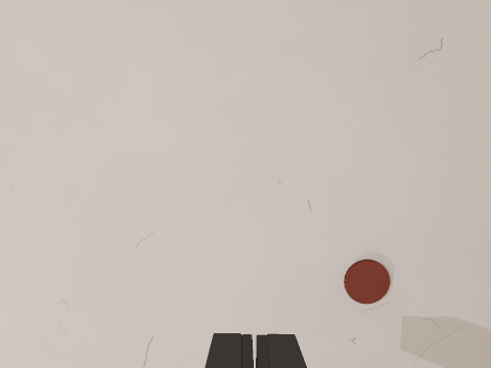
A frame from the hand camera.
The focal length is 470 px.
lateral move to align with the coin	4.8 cm to the right
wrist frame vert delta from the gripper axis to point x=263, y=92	6.9 cm up
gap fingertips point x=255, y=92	10.3 cm
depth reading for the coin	19.2 cm
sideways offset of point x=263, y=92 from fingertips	0.5 cm to the right
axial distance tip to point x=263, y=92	7.6 cm
